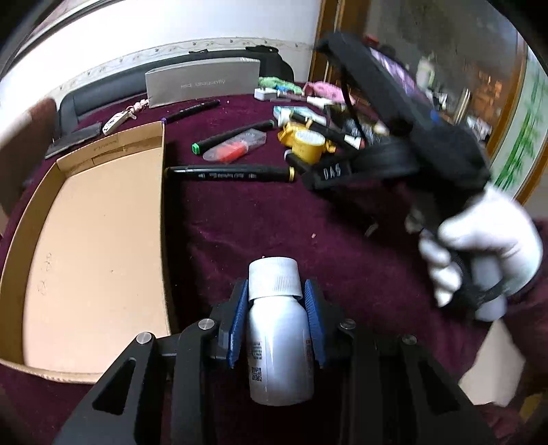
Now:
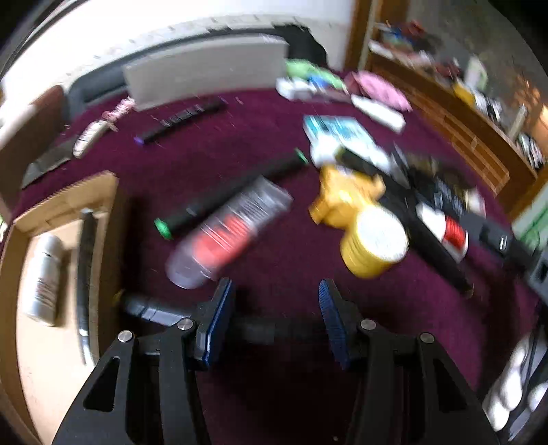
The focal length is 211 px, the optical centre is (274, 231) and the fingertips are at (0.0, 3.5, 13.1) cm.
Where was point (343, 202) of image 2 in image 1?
[293, 130]
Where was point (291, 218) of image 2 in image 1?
[265, 147]
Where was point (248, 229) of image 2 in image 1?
[244, 144]
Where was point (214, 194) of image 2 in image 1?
[222, 135]
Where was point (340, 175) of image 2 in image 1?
[292, 123]
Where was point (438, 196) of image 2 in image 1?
[355, 130]
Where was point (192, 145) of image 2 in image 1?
[201, 121]
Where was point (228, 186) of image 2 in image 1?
[230, 131]
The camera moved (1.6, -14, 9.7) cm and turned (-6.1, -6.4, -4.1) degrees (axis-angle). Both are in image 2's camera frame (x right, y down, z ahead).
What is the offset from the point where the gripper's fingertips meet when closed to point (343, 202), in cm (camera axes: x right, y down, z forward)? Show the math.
Match in image 1: (293, 130)
Lens distortion: too large to triangulate
Estimated depth ≈ 14.5 cm
Right of the camera ≈ 5.0 cm
Down from the camera ≈ -2.1 cm
Offset = (right, down, depth) - fingertips = (5.0, -2.1, 14.5) - (0.0, 3.5, 13.1) = (5.0, -5.6, 1.4) cm
Between the fingers? no
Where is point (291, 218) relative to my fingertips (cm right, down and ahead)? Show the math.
Match in image 1: (265, 147)
Lens distortion: too large to triangulate
Estimated depth ≈ 16.8 cm
Right of the camera = (x - centre x) * depth / focal length = (291 - 274) * 16.8 / 211 = 1.4 cm
Down from the camera = (y - centre y) * depth / focal length = (218 - 231) * 16.8 / 211 = -1.0 cm
Offset = (right, down, depth) - fingertips = (1.4, -1.0, 16.8) - (0.0, 3.5, 13.1) = (1.4, -4.5, 3.7) cm
Between the fingers? no
